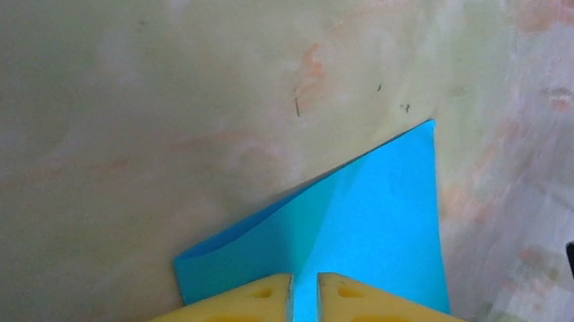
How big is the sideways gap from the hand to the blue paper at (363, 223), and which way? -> Looks like 1.7 centimetres to the right.
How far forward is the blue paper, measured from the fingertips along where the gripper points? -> Roughly 1.9 centimetres ahead of the tips.
